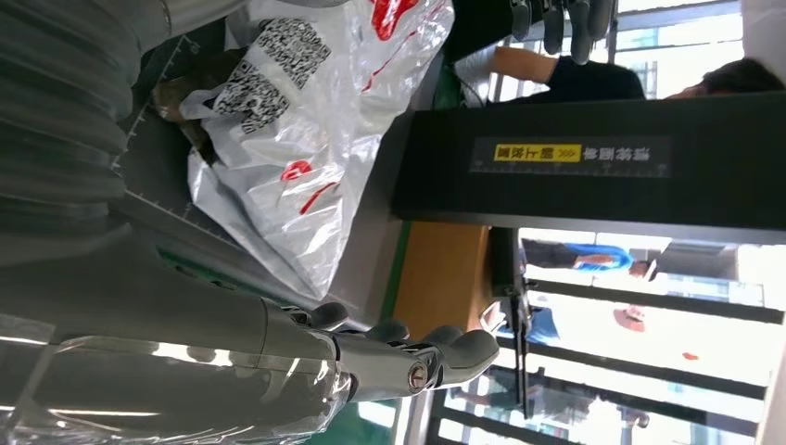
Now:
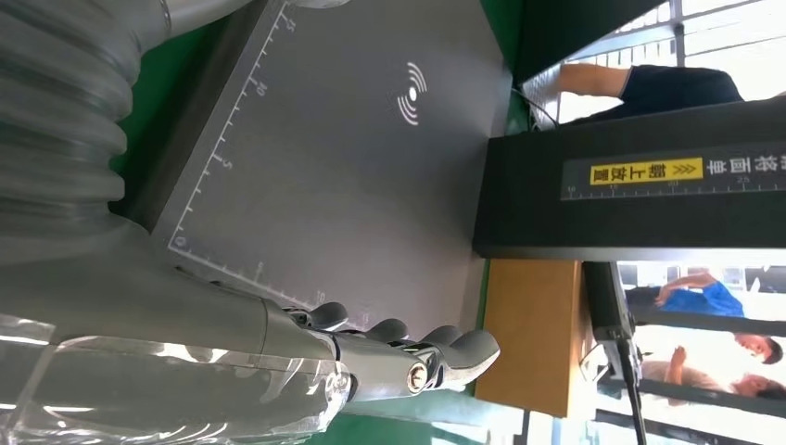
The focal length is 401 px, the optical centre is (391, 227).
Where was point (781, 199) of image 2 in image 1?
[630, 183]
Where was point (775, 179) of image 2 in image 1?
[628, 167]
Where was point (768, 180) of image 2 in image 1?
[623, 167]
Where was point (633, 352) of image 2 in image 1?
[523, 307]
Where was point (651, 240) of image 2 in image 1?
[535, 210]
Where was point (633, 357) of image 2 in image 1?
[522, 311]
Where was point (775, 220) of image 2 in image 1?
[623, 199]
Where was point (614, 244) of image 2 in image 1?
[506, 212]
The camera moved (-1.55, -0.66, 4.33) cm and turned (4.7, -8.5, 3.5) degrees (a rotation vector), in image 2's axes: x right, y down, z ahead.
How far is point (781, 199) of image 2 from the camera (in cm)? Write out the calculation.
In image 1: (630, 183)
Lens distortion: small
Without the rotation = (630, 183) rotated by (-4.7, 8.5, -3.5) degrees = (714, 195)
Parallax in x = 714 - 781 = -67 px
Pixels from centre = 714 - 391 = 323 px
Depth = (focal length · move right - pixels from centre · move ahead) / parallax = (401 · (-1.55) - 323 · 4.33) / (-67) = (-621.55 - 1398.59) / (-67) = -2020.14 / (-67) = 30.2 cm
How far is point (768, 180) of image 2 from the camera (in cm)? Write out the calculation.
In image 1: (623, 167)
Lens distortion: small
Without the rotation = (623, 167) rotated by (-4.7, 8.5, -3.5) degrees = (704, 179)
Parallax in x = 704 - 768 = -64 px
Pixels from centre = 704 - 391 = 313 px
Depth = (focal length · move right - pixels from centre · move ahead) / parallax = (401 · (-1.55) - 313 · 4.33) / (-64) = (-621.55 - 1355.29) / (-64) = -1976.84 / (-64) = 30.9 cm
